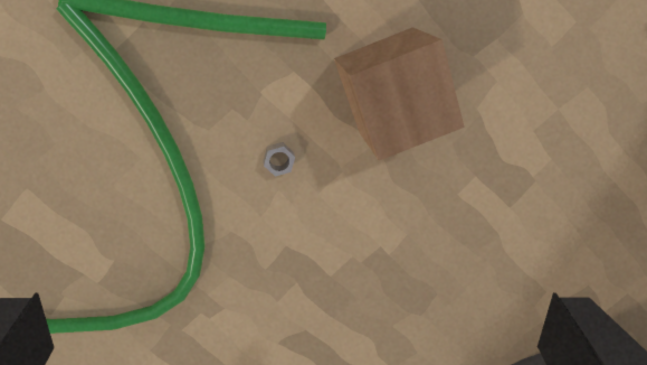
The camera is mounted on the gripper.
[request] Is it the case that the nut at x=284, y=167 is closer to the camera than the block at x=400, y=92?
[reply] no
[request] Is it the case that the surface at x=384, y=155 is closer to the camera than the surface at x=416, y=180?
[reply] yes
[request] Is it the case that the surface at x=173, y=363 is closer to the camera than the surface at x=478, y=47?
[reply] no
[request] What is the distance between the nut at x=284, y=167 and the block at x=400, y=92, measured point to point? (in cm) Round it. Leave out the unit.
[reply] 5
